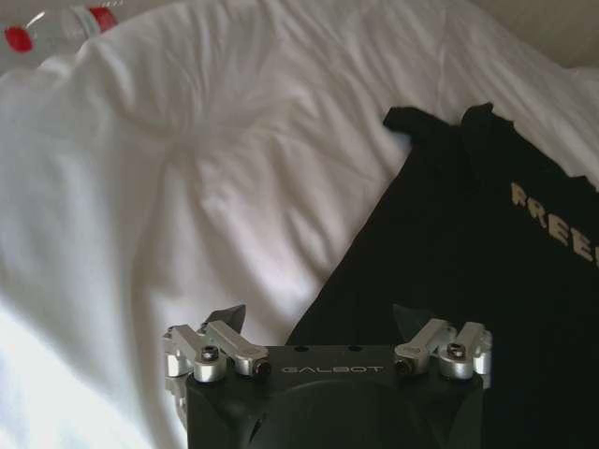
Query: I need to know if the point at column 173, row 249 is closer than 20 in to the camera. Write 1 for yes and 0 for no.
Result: 1
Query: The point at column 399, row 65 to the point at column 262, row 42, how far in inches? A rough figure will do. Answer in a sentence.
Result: The direct distance between the point at column 399, row 65 and the point at column 262, row 42 works out to 11 in.
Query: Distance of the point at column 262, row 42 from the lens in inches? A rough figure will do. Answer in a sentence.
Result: The point at column 262, row 42 appears at a camera distance of 20 in.
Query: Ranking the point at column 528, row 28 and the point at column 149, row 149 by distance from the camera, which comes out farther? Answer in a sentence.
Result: Of the point at column 528, row 28 and the point at column 149, row 149, the more distant from the viewpoint is the point at column 528, row 28.
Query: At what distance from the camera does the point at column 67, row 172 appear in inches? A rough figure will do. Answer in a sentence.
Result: The point at column 67, row 172 sits 10 in from the camera.
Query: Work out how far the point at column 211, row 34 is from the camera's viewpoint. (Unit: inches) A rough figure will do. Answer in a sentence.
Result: The distance between the lens and the point at column 211, row 34 is 18 in.
